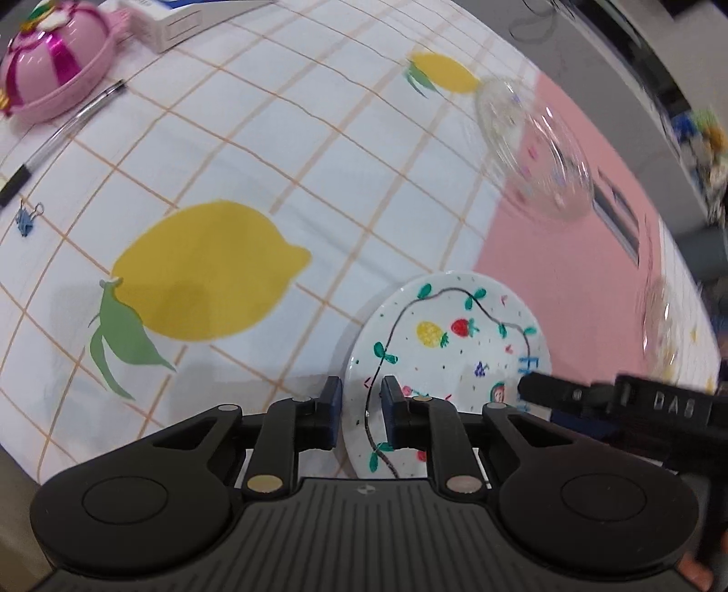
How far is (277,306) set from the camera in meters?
0.168

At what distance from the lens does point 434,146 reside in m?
0.219

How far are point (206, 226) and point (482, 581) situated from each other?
0.589ft

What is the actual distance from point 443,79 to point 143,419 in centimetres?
32.1

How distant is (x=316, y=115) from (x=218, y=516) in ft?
0.700

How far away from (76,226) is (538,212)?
325mm

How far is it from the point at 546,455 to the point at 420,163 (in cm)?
19.6

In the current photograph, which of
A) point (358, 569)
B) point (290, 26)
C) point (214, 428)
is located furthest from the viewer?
point (290, 26)

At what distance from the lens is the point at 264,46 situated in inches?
7.38

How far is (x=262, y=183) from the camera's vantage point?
0.570ft

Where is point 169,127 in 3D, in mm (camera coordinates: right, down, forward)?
(-117, -106, 158)

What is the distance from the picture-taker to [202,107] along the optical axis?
0.167 m

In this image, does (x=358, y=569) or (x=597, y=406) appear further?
(x=597, y=406)

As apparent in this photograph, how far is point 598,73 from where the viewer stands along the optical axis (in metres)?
0.836

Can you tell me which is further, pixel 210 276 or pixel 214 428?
pixel 210 276

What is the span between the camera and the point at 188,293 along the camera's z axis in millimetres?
153

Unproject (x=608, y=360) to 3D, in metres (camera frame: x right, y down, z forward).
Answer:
(0.230, 0.053, 0.258)

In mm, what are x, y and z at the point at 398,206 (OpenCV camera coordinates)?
(21, -60, 201)

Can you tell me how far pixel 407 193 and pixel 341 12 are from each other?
19.3 cm

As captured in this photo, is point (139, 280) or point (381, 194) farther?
point (381, 194)

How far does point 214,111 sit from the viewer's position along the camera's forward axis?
0.556ft

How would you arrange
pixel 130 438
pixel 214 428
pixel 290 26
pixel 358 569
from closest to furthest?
pixel 358 569 < pixel 214 428 < pixel 130 438 < pixel 290 26

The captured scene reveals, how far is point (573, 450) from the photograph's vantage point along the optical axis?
64 mm
